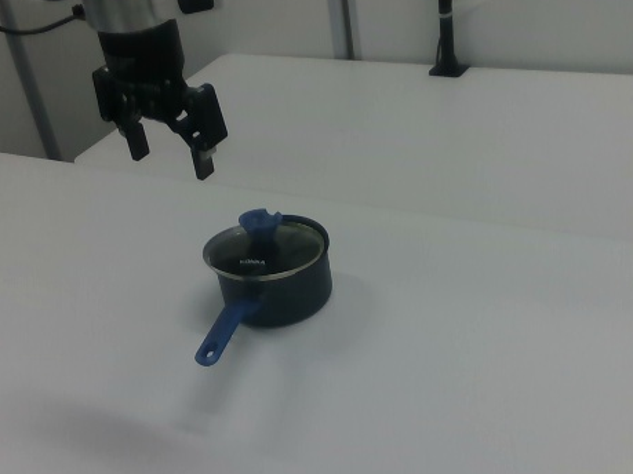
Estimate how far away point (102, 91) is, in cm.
86.8
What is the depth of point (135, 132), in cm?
89.8
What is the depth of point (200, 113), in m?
0.804
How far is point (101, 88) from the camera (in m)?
0.866
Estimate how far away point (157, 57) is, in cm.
78.7
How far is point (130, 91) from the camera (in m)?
0.845
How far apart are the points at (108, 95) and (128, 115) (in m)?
0.035
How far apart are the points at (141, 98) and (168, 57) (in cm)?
6.6
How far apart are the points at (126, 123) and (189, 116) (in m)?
0.077
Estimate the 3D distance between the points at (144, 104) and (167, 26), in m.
0.090
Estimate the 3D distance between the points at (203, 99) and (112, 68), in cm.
9.1
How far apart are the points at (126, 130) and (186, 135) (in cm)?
9.2
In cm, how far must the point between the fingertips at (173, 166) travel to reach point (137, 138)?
5.0
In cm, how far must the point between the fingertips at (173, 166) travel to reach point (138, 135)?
5.1
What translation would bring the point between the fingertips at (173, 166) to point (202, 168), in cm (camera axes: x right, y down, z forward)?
3.6, 0.6, -3.6
